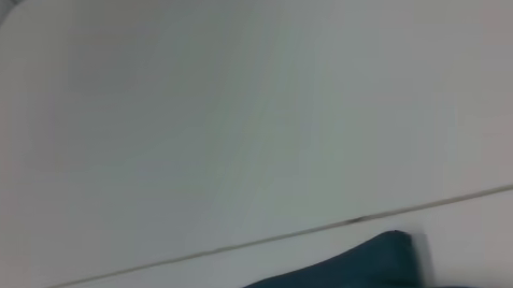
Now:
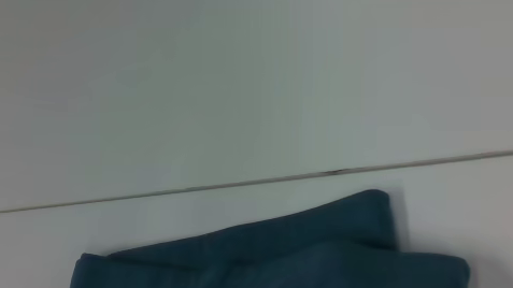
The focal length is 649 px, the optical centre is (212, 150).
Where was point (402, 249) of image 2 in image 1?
[426, 285]
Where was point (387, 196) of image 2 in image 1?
[409, 236]
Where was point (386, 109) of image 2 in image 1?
[406, 152]
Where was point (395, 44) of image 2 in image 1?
[412, 92]
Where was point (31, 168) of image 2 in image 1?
[77, 241]
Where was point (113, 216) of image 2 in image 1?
[149, 279]
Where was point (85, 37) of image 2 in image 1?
[130, 117]
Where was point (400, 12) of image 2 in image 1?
[417, 62]
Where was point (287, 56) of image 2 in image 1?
[311, 114]
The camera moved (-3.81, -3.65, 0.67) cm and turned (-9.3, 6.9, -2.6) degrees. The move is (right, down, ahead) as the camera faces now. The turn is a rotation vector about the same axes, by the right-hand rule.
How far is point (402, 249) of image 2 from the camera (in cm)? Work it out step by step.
Same point in image 1: (426, 285)
Lens distortion: small
Without the rotation = (426, 285) rotated by (9.3, -6.9, 2.6) degrees = (335, 183)
Shift in x = 335 - 402 = -67 px
Pixels from centre = 335 - 212 = 123 px
Depth = (focal length · move right - pixels from centre · move ahead) / shift = (649 · (-3.81) - 123 · 0.67) / (-67) = (-2472.69 - 82.41) / (-67) = -2555.1 / (-67) = 38.1 cm
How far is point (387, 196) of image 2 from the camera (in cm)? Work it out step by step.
Same point in image 1: (409, 236)
Lens distortion: small
Without the rotation = (409, 236) rotated by (9.3, -6.9, 2.6) degrees = (323, 136)
Shift in x = 323 - 387 = -64 px
Pixels from centre = 323 - 212 = 111 px
Depth = (focal length · move right - pixels from centre · move ahead) / shift = (649 · (-3.81) - 111 · 0.67) / (-64) = (-2472.69 - 74.37) / (-64) = -2547.06 / (-64) = 39.8 cm
